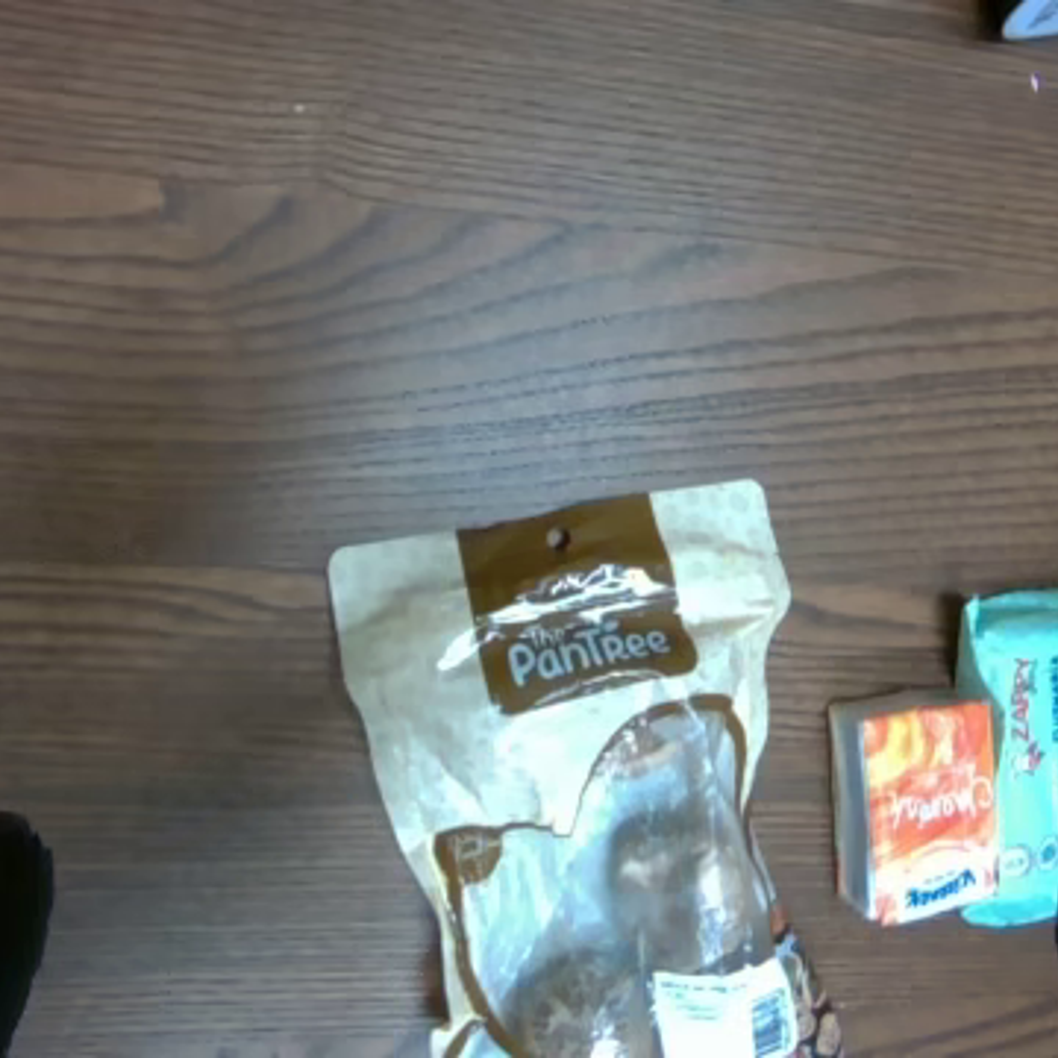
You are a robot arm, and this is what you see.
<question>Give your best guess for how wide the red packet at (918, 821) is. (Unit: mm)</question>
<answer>Roughly 55 mm</answer>
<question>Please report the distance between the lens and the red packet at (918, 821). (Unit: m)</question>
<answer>Roughly 0.334 m</answer>
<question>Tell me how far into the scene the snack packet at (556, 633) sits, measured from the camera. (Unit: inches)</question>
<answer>Roughly 12.2 in</answer>
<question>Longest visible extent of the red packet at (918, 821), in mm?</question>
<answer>Roughly 79 mm</answer>
